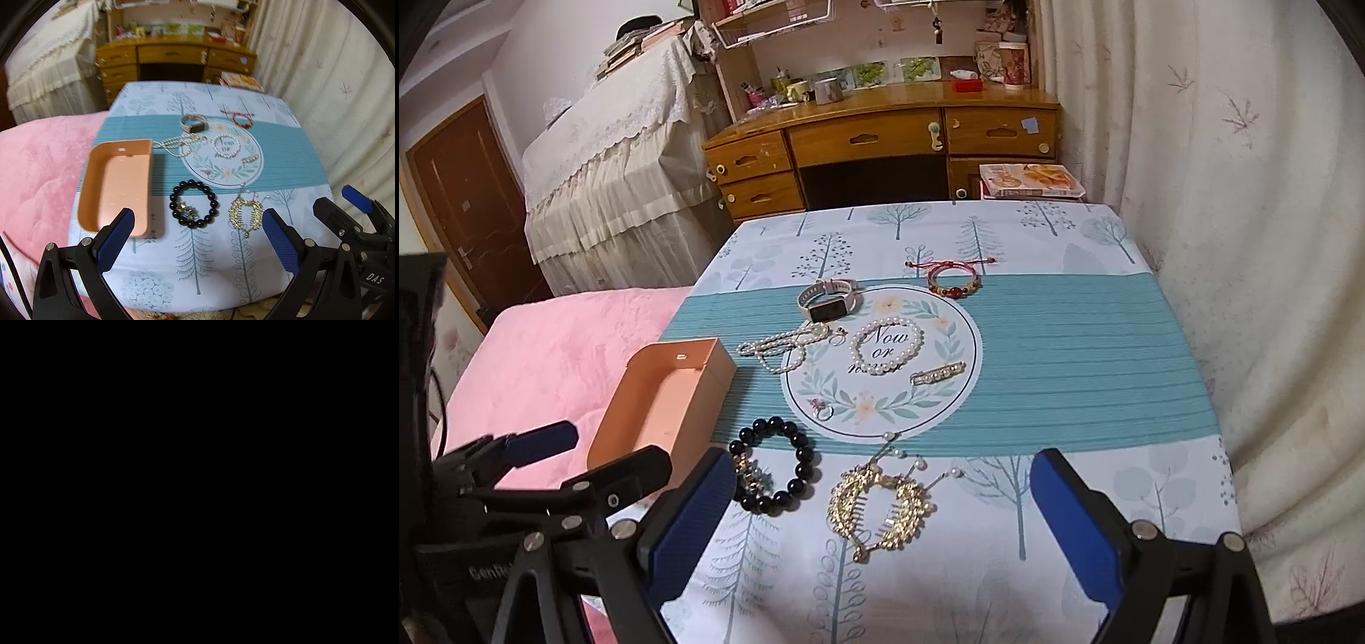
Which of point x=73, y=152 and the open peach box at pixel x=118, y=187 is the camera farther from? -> Point x=73, y=152.
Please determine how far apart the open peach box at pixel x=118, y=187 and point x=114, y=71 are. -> 1082 millimetres.
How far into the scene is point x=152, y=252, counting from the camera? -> 213 millimetres.
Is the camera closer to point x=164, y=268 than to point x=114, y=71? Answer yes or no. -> Yes.
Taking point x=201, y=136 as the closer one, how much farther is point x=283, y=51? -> 236 millimetres.
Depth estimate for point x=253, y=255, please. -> 226 millimetres.
